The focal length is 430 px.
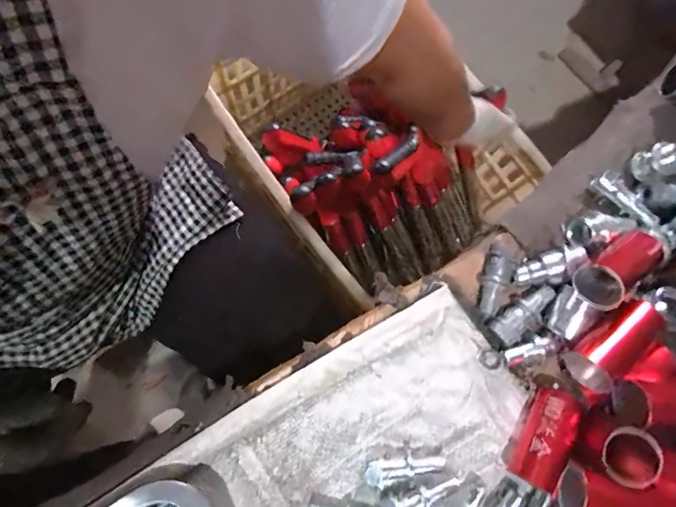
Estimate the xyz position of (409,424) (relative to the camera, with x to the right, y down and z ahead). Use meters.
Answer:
(0.049, 0.116, 0.293)

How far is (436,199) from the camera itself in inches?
27.92

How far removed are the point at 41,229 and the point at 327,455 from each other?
228 millimetres

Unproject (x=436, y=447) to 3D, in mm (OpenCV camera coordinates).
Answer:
(67, 132, 295)

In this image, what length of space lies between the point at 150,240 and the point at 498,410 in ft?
1.127

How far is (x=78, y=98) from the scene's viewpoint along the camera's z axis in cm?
19.3

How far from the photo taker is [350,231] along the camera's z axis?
723mm

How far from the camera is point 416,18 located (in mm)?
324

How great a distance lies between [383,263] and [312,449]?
462mm

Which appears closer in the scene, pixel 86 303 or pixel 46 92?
pixel 46 92

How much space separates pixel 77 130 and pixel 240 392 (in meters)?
0.190

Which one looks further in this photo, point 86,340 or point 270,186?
point 270,186

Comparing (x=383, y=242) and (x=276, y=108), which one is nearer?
(x=383, y=242)

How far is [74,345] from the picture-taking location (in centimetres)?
40.1

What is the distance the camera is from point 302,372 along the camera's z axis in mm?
289

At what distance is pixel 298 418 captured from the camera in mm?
293

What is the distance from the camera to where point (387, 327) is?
29.8 cm

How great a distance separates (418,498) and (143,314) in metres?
0.322

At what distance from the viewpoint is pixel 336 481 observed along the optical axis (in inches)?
11.43

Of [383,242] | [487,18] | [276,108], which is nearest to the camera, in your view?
[383,242]

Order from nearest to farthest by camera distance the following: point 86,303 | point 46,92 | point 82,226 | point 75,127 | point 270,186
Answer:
point 46,92
point 75,127
point 82,226
point 86,303
point 270,186

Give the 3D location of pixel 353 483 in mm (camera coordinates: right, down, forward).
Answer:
(10, 155, 292)

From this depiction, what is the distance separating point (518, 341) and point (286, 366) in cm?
16.3
